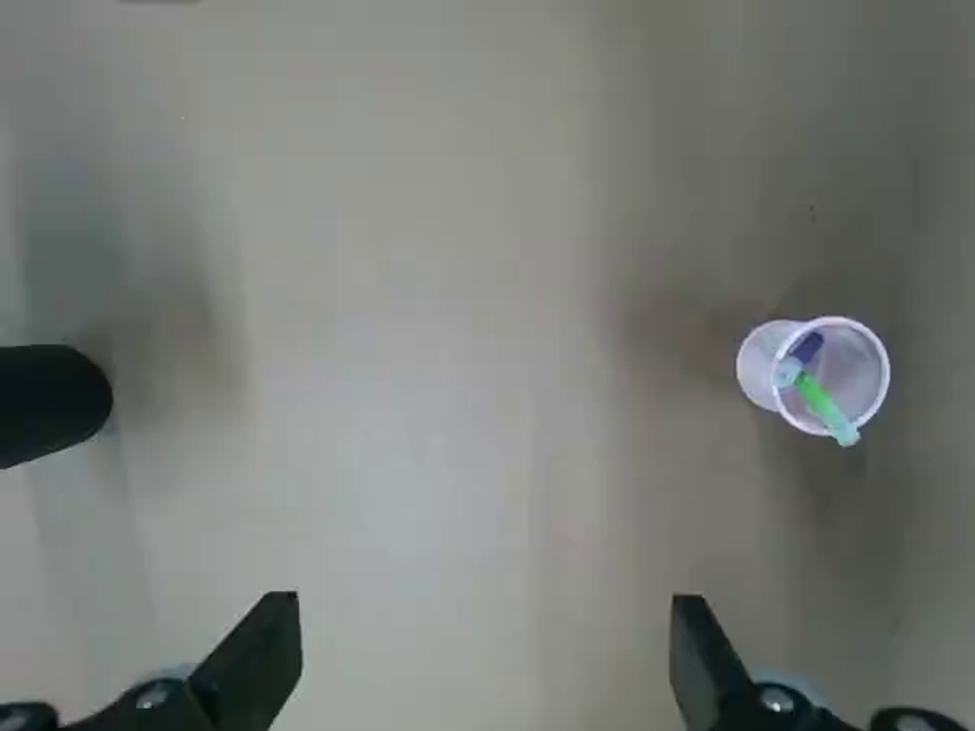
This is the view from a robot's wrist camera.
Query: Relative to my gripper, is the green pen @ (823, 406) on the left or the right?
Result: Right, no doubt.
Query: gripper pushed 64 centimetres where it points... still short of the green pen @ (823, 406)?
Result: no
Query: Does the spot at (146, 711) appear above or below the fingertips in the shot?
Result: The spot at (146, 711) appears below the fingertips in the shot.
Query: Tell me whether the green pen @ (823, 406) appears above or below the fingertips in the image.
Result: The green pen @ (823, 406) appears above the fingertips in the image.
